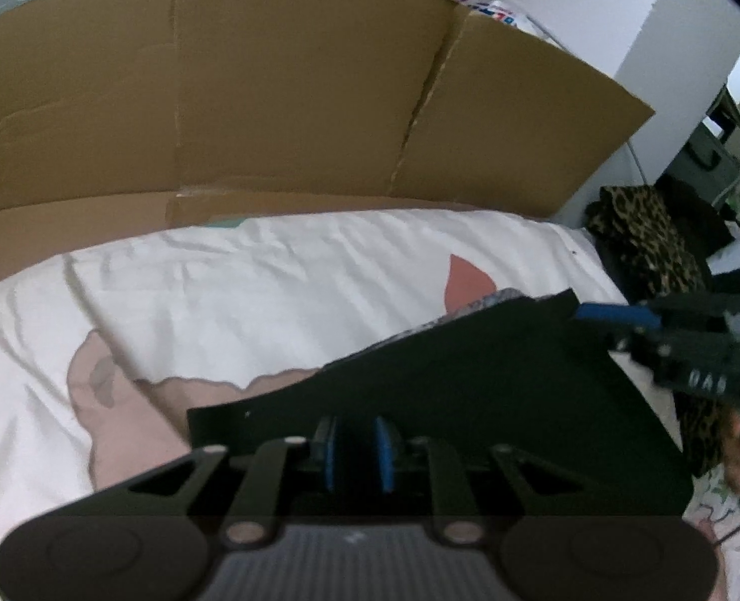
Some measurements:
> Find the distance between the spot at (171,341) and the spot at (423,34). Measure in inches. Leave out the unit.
12.2
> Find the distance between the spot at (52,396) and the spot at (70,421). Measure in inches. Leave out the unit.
1.0
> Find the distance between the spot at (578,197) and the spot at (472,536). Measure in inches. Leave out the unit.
20.0
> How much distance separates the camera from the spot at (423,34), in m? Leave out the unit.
0.250
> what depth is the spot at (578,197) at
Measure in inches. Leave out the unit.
17.2
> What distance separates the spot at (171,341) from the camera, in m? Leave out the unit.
0.212
